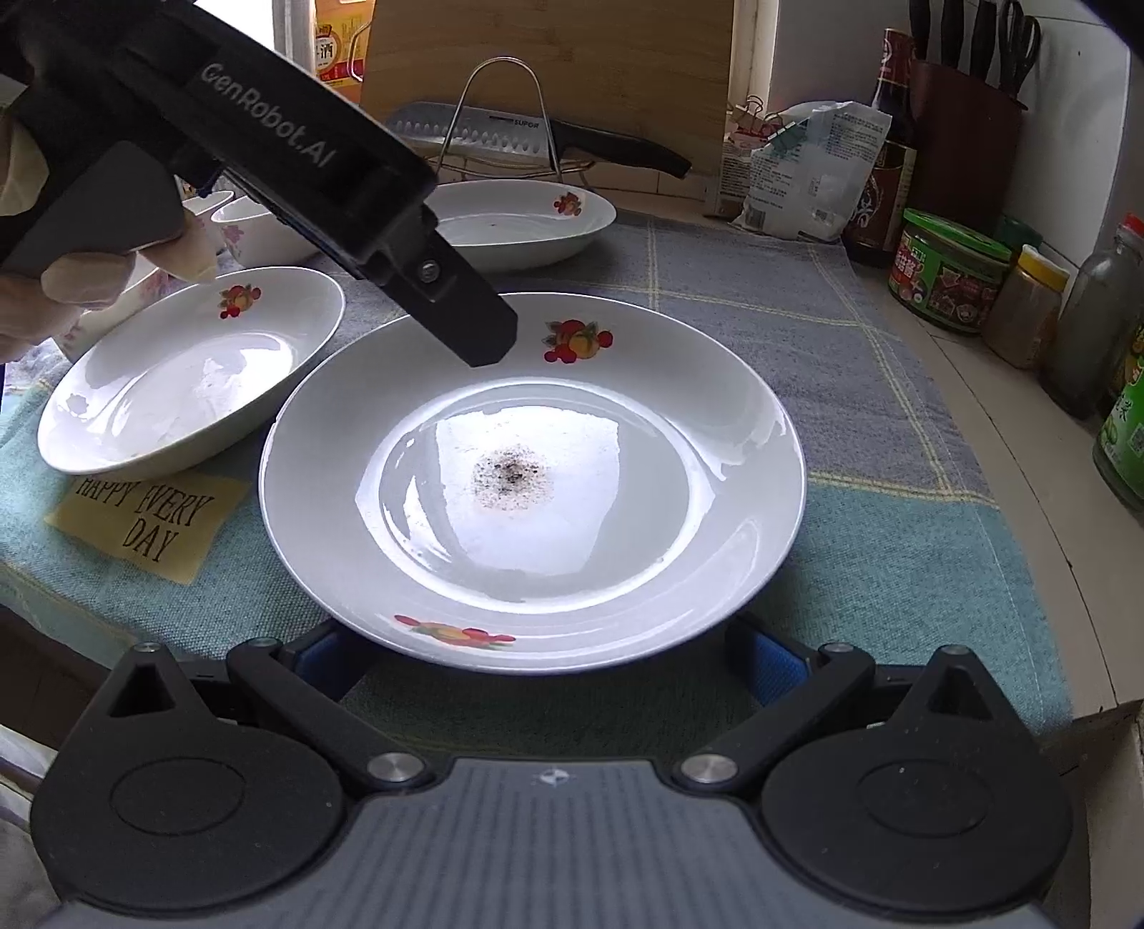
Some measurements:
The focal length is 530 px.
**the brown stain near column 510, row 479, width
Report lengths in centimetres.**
approximately 2.7 centimetres

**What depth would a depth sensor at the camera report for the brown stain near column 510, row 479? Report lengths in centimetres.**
approximately 18.6 centimetres

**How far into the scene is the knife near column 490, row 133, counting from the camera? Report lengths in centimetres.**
approximately 39.6 centimetres

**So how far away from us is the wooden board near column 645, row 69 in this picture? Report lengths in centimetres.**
approximately 35.7 centimetres

